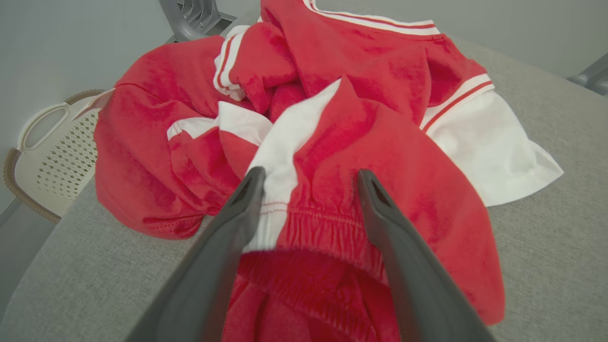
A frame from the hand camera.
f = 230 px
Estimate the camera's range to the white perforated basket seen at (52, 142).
38.6 cm
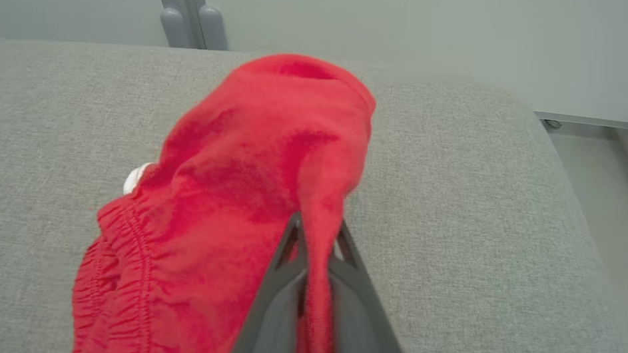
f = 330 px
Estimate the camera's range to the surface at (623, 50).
54.6 cm
